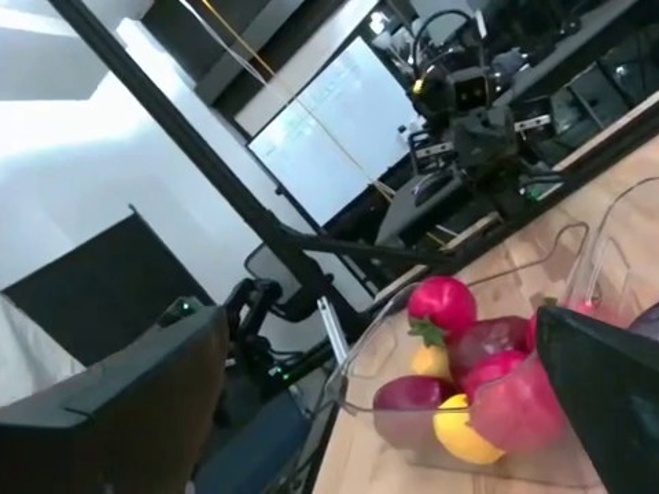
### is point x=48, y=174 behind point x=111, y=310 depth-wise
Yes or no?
Yes.

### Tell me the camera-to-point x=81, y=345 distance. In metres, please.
2.27

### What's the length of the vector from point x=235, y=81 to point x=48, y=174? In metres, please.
1.51

